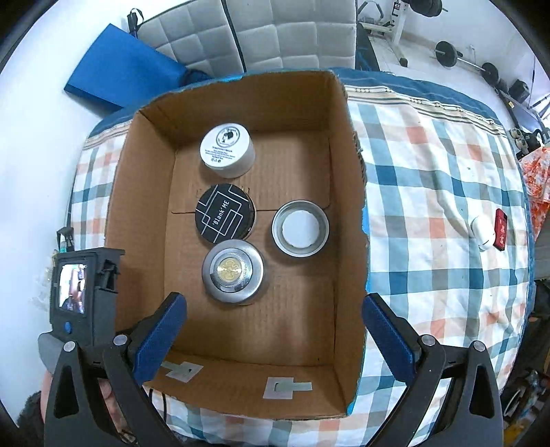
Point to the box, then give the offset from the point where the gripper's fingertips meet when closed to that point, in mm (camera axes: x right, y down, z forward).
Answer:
(353,213), offset (66, -54, 41)

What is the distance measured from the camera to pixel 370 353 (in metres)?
0.223

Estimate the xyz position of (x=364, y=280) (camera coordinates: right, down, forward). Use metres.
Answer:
(0.065, 0.034, 0.141)

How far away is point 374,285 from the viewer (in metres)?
0.237

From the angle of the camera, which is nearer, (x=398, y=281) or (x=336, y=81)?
(x=336, y=81)

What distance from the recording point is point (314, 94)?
0.671ft

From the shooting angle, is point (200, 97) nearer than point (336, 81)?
No

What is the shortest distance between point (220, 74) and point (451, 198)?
88.7cm

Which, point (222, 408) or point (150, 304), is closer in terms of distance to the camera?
point (222, 408)

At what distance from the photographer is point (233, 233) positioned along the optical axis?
24.1cm

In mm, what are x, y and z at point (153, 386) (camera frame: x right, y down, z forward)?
(-127, 161, 152)

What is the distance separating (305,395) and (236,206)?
0.221m

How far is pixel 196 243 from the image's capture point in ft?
0.905

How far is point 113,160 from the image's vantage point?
12.85 inches

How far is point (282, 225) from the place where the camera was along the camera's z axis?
239 mm

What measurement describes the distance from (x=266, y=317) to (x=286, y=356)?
0.059 meters

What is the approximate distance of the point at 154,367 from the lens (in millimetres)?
66

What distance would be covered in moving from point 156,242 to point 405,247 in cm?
33.5

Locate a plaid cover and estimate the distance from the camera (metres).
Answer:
(429,192), 0.239 metres
